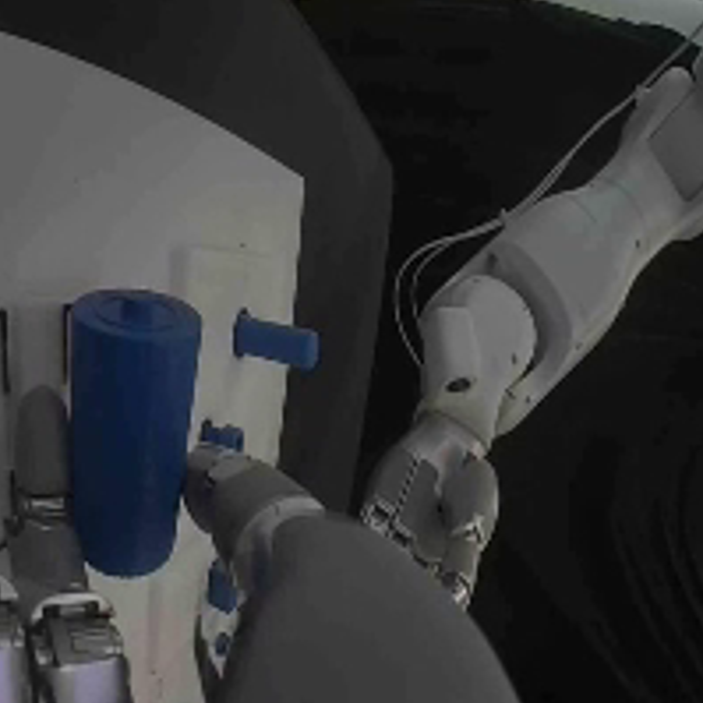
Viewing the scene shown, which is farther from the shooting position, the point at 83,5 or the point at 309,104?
the point at 309,104

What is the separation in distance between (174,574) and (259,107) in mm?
219

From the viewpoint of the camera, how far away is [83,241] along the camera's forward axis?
14.5cm

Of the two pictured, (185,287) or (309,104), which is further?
(309,104)

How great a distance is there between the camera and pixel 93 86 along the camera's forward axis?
146 millimetres

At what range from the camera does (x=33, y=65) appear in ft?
0.393

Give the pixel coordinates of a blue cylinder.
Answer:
(132, 422)

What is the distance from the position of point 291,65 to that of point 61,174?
0.222 m

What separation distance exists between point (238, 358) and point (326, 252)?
0.183m

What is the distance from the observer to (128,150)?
6.52 inches

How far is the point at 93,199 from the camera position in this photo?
0.149 m

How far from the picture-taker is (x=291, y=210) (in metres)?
0.333

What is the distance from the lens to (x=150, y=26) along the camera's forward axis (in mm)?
176

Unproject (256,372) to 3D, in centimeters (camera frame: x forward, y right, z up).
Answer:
(28.8, -5.6, -1.0)

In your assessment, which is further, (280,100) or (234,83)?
(280,100)

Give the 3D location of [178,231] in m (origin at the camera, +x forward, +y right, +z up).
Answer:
(0.201, -0.071, 0.044)

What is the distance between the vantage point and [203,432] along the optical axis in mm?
226
